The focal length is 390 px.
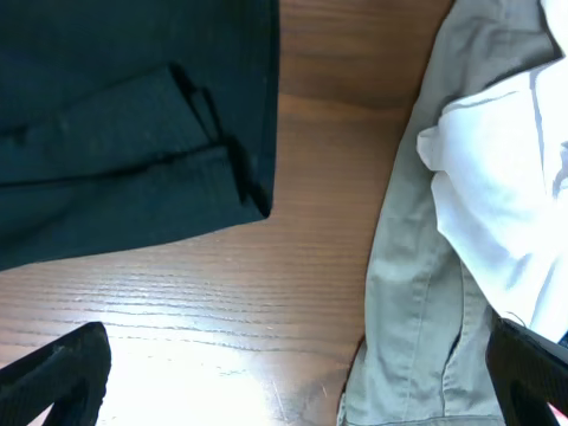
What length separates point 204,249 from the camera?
27.2 cm

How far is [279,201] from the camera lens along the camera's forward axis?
0.276m

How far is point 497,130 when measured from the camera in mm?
258

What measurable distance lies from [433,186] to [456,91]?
2.92 inches

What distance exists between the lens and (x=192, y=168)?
0.270 m

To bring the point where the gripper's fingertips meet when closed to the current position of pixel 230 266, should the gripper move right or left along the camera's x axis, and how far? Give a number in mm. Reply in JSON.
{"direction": "left", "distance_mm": 40}

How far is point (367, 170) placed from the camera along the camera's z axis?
11.10 inches

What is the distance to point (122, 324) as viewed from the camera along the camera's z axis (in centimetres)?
26.7

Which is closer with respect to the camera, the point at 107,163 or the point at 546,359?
the point at 546,359

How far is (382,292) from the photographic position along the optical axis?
0.272 metres

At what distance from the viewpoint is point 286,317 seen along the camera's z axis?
0.911 feet

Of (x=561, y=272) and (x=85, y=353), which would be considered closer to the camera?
(x=85, y=353)

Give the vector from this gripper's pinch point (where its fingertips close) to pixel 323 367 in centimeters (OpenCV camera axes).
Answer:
(2.7, 7.9, 18.5)

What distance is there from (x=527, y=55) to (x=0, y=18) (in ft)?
1.194

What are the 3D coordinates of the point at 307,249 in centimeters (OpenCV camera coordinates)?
(1.7, 2.6, 27.9)

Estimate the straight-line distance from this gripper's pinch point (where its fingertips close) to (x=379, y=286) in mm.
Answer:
190

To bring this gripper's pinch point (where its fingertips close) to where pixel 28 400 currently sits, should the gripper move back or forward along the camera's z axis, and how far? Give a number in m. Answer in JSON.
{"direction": "back", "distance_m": 0.025}

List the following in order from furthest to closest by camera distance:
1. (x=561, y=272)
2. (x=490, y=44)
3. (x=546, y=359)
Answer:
(x=490, y=44) → (x=561, y=272) → (x=546, y=359)

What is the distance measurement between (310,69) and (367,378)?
221 millimetres

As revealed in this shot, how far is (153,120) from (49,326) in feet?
0.514

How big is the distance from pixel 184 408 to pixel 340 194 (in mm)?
188

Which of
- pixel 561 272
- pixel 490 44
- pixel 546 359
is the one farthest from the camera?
pixel 490 44

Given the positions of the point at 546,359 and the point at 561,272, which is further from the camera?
the point at 561,272

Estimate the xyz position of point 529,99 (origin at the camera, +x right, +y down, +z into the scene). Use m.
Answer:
(0.168, -0.077, 0.255)

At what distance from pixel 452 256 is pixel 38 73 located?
31.1cm

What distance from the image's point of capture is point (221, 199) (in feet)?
0.893

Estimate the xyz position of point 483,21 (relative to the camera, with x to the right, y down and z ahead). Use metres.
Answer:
(0.148, -0.142, 0.278)
